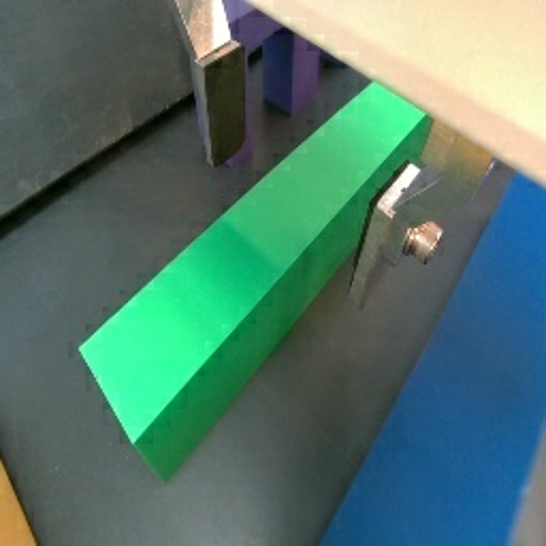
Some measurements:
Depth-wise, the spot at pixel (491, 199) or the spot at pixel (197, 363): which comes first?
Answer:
The spot at pixel (197, 363).
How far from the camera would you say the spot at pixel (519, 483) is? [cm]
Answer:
Estimated at 9 centimeters.
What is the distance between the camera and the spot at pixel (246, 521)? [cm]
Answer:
Close to 12 centimeters.
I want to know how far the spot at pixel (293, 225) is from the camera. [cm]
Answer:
The depth is 14 centimeters.
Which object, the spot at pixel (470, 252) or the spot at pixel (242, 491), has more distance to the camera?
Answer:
The spot at pixel (470, 252) sits farther back.
